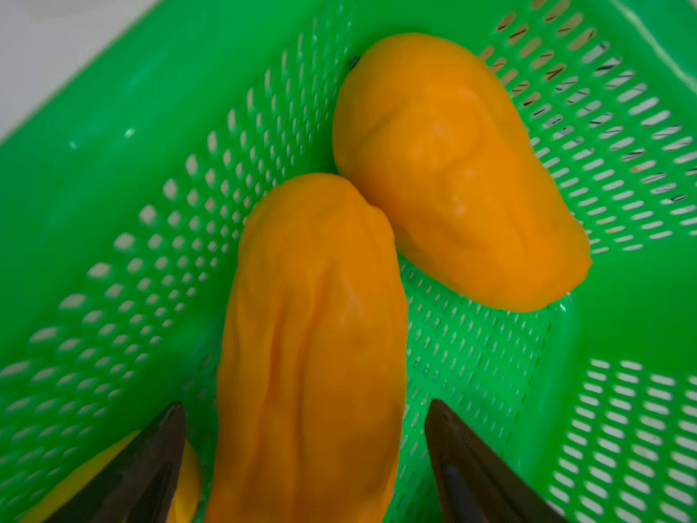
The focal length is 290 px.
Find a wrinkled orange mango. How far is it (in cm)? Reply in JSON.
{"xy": [433, 149], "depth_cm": 10.6}
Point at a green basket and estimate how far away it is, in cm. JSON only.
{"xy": [67, 264], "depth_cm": 6.0}
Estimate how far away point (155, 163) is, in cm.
6.6
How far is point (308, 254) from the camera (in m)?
0.087
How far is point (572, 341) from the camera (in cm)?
18.5
